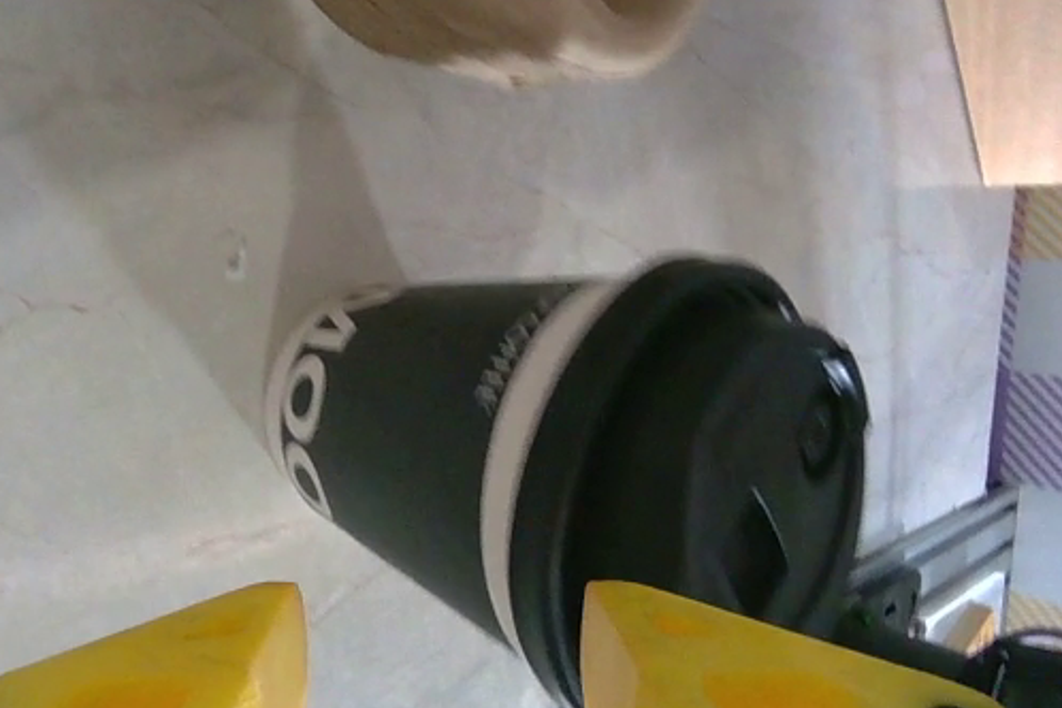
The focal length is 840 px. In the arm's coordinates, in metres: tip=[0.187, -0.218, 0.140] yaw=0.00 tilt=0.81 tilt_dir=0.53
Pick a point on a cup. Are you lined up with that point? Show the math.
Cup: at (619, 459)
Going straight down, the gripper lands at: (64, 440)
Offset right in the image: about 0.043 m
Offset up in the image: about 0.009 m, ignoring height (the point only appears below the landing spot because of the viewpoint)
Image right, in the arm's axes = (cos(yaw), sin(yaw)) = (cos(0.00), sin(0.00)) = (1.000, 0.000)
Image up, in the arm's axes = (-sin(yaw), cos(yaw)) = (0.000, 1.000)
Move = offset right * image right + offset up * image up = 0.043 * (1.000, 0.000) + 0.009 * (0.000, 1.000) = (0.043, 0.009) m
New position = tip + move = (0.187, -0.218) + (0.043, 0.009) = (0.230, -0.209) m
Length of the move = sqrt(0.043^2 + 0.009^2) = 0.044 m
Lined up (within 0.02 m)? 0.044 >= 0.02, so no
